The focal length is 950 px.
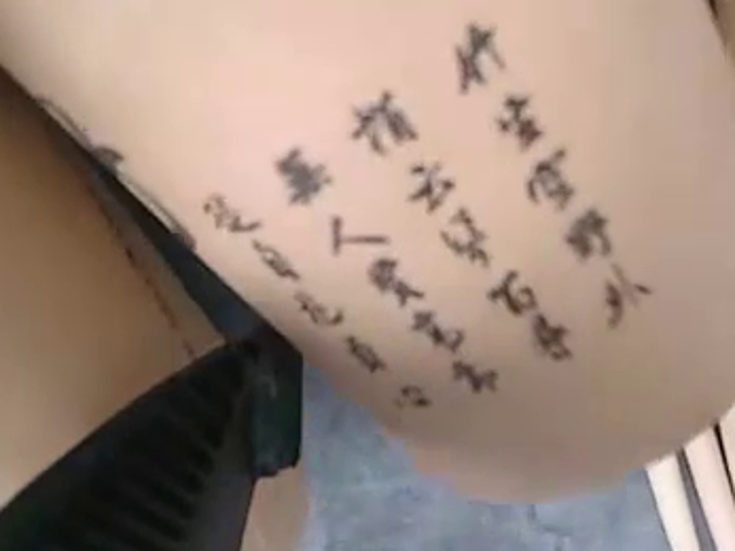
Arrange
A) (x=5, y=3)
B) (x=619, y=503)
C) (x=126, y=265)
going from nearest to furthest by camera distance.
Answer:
(x=5, y=3) → (x=126, y=265) → (x=619, y=503)

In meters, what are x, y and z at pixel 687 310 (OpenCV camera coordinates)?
(0.036, 0.004, 0.107)

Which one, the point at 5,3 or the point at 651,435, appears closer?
the point at 5,3

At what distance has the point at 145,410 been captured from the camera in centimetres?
10.9

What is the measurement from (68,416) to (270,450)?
0.96 inches

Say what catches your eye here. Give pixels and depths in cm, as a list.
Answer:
- brown paper cup (314, 9): 7.5 cm

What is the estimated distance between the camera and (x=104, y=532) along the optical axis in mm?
93

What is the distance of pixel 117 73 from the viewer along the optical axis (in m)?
0.078

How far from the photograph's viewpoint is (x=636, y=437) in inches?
4.52

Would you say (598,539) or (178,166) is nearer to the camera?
(178,166)

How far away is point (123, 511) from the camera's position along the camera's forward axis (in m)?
0.096

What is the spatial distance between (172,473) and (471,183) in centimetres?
4.4

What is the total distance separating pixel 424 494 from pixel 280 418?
0.230 feet

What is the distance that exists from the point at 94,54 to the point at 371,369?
0.146 ft

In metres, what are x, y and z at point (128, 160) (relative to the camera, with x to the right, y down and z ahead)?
(-0.022, -0.010, 0.086)

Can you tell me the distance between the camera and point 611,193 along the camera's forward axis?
0.094 meters

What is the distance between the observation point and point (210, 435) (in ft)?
0.357

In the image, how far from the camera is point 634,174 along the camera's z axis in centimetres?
9.4
